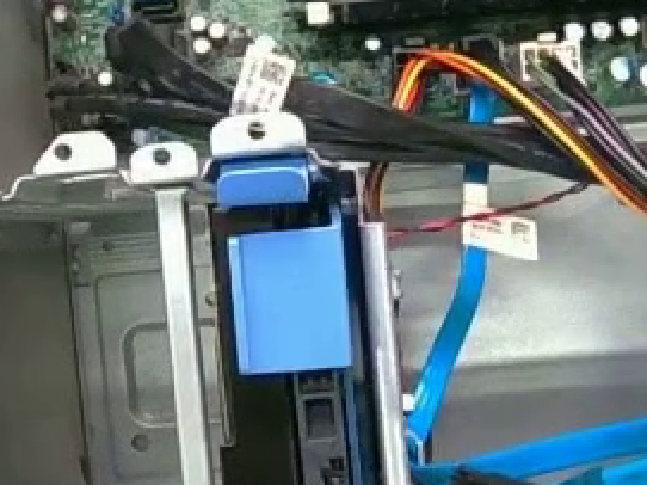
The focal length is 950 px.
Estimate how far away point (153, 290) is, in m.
0.33
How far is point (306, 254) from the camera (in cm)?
17.6
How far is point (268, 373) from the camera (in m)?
0.18
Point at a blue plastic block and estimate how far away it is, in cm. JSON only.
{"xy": [287, 273], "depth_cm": 17.6}
